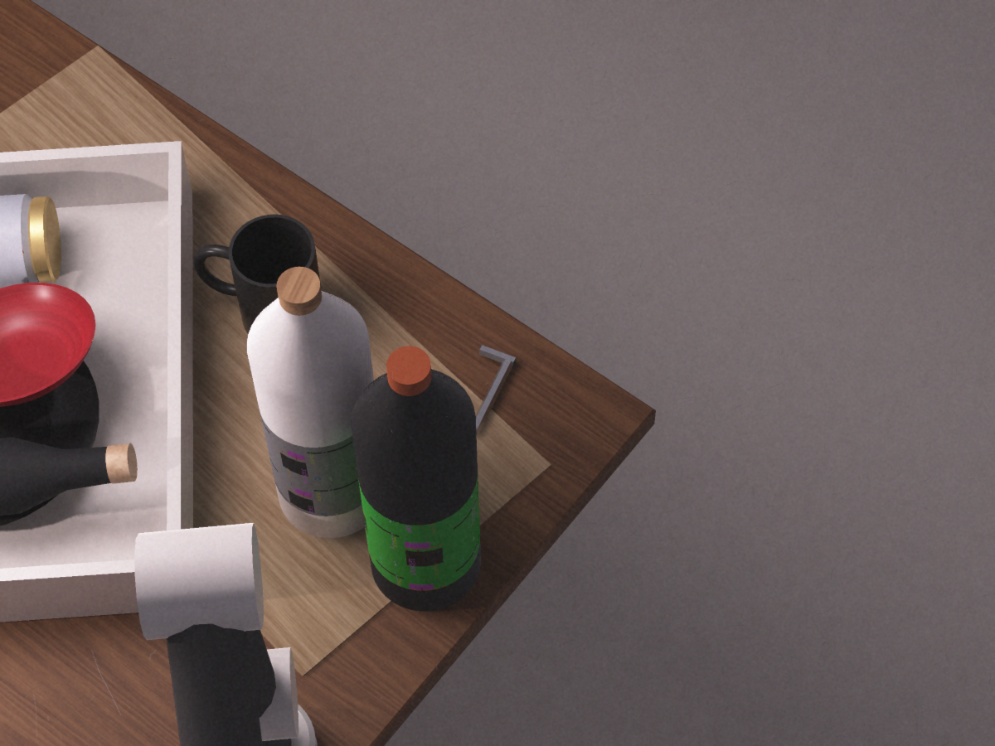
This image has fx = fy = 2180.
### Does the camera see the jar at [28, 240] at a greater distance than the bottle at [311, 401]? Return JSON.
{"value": true}

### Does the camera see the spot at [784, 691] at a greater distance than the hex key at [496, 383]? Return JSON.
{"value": true}

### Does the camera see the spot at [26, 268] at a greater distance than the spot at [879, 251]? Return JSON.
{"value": false}

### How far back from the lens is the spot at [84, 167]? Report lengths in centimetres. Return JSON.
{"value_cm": 185}

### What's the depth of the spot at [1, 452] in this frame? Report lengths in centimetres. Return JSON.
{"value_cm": 167}

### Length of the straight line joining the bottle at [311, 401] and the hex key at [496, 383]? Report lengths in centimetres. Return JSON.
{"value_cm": 29}

